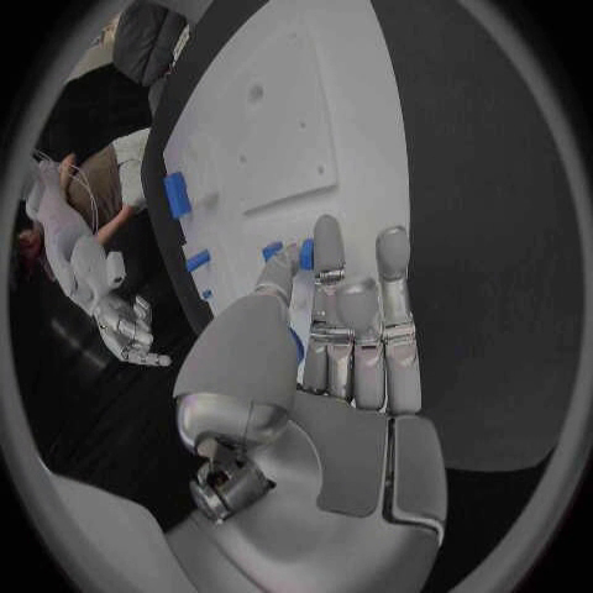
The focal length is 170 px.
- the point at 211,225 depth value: 227 mm
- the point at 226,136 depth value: 140 mm
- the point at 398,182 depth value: 89 mm
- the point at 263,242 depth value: 172 mm
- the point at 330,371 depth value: 90 mm
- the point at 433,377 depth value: 136 mm
